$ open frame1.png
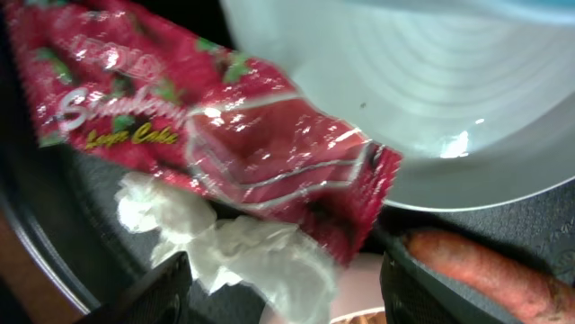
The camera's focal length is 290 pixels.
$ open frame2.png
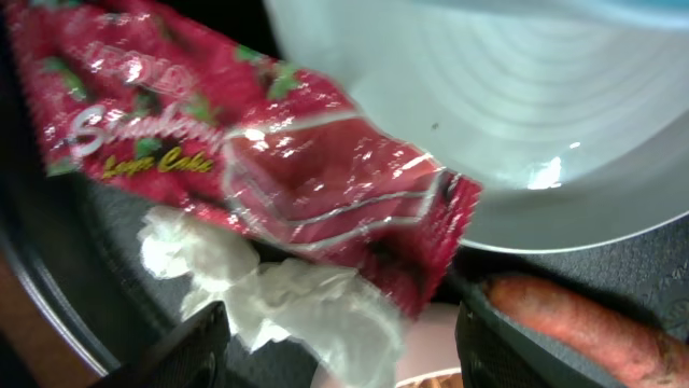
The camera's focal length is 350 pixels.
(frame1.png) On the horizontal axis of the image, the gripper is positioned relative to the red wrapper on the right.
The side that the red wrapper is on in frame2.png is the left.
